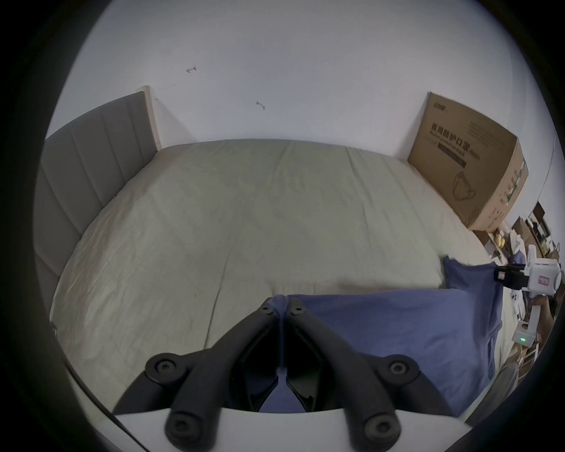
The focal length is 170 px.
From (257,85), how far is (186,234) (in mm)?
707

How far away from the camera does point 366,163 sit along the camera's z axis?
64.2 cm

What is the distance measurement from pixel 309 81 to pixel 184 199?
72.1 cm

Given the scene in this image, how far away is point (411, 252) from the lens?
0.32m

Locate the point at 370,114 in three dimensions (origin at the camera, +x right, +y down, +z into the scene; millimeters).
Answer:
(454, -583, 660)

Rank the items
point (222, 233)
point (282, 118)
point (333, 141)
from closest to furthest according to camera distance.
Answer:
point (222, 233) → point (282, 118) → point (333, 141)

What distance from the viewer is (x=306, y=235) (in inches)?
13.37

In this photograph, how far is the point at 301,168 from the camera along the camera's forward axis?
53.9 cm

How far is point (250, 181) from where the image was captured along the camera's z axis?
1.521 ft

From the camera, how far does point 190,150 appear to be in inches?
25.39

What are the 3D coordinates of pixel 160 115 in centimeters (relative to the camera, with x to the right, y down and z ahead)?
(-64.8, -59.0, 59.1)

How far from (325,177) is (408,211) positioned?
0.973 ft

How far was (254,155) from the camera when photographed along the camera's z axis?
598mm

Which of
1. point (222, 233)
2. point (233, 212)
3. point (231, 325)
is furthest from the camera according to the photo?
point (233, 212)

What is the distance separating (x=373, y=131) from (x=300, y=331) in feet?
3.27

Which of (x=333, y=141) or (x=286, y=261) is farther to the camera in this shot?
(x=333, y=141)

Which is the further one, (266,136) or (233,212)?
(266,136)

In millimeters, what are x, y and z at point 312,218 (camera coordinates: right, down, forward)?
(66, -18, 374)

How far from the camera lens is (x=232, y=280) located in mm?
261

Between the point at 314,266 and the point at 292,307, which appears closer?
the point at 292,307

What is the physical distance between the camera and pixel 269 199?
0.41 m

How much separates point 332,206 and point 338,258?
155mm

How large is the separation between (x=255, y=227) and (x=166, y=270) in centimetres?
20.1
